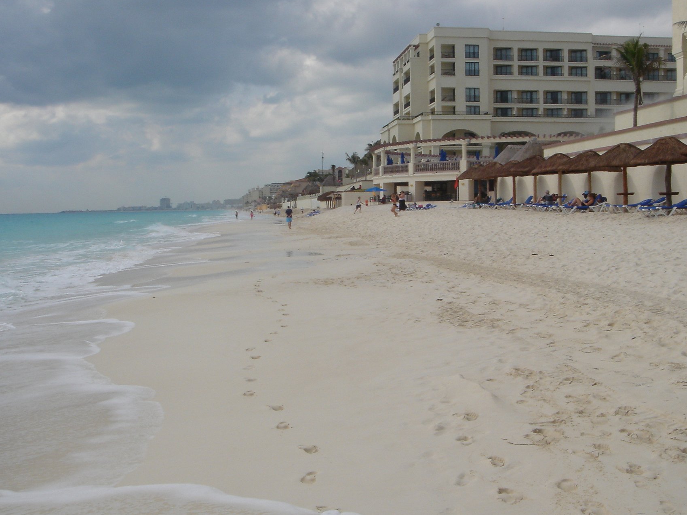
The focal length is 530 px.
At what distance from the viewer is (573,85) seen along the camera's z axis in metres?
56.4

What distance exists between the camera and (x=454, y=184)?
44.2 m

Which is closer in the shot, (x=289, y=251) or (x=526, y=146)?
(x=289, y=251)

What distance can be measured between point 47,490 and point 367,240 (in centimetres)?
1957

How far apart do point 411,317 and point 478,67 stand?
174 ft

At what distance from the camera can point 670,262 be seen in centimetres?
945

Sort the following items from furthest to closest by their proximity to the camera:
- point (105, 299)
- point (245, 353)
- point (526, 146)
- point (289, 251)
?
point (526, 146)
point (289, 251)
point (105, 299)
point (245, 353)

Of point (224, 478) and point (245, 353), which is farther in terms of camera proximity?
point (245, 353)

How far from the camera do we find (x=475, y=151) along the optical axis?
53391 millimetres

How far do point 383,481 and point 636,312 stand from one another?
505cm

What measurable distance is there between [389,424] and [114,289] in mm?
11126

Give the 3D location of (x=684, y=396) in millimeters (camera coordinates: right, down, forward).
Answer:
(2885, 1175, 4338)

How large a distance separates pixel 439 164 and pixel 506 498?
41.9m

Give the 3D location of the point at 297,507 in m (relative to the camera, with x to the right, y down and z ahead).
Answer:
(-0.28, 1.53, 3.21)

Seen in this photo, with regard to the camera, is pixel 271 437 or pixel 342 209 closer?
pixel 271 437

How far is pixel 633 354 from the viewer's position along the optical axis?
5462mm

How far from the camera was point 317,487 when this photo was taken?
3.42 metres

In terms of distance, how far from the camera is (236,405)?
4981 mm

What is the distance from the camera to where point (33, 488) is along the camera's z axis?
3.73 metres

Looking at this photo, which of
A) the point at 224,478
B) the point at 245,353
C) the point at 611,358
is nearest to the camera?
the point at 224,478

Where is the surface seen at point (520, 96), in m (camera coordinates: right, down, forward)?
(19.21, -17.42, 56.38)

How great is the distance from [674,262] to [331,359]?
7.08 meters

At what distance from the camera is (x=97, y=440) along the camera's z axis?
447 centimetres
